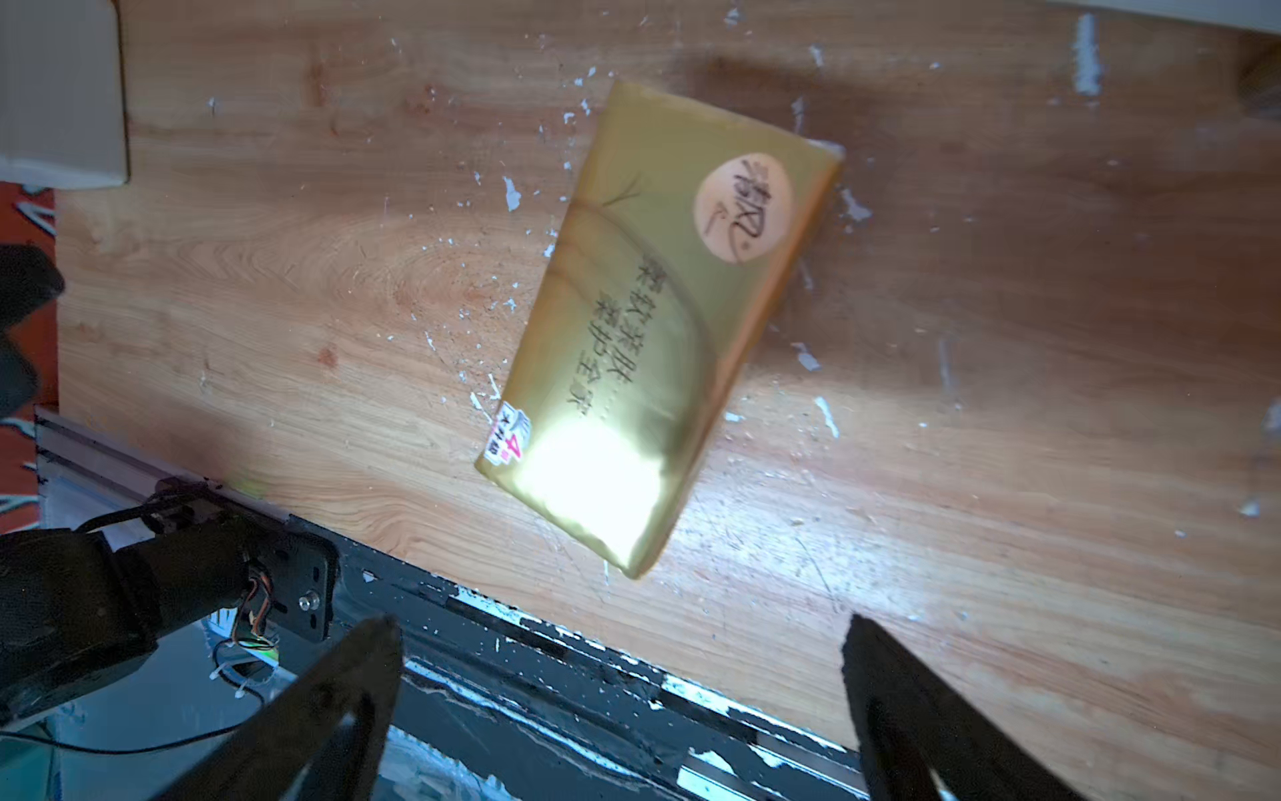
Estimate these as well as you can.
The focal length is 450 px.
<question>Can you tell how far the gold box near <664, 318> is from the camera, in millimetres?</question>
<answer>Relative to the camera, the gold box near <664, 318> sits at a depth of 159 millimetres.</answer>
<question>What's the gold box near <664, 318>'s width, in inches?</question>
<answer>The gold box near <664, 318> is roughly 3.2 inches across.</answer>
